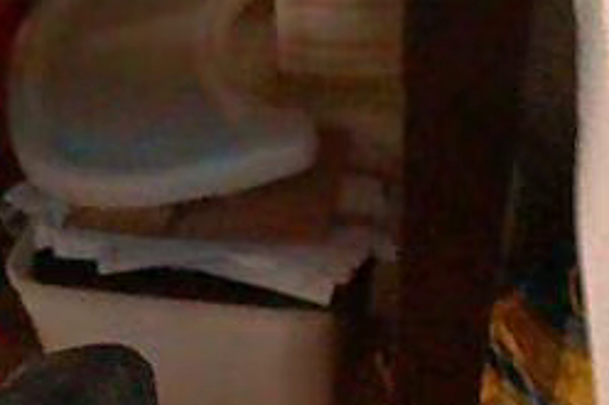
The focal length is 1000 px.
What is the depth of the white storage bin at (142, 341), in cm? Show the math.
Actual size ≈ 28.5 cm
Opposite edges: (27, 312), (332, 390)
Apparent size = sqrt((332 - 27)^2 + (390 - 312)^2) = 315 px
Depth = focal length * actual size / apparent size = 1000 * 28.5 / 315 = 90.5 cm
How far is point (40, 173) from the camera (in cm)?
86.8
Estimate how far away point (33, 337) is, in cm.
105.7
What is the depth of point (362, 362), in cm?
101.1
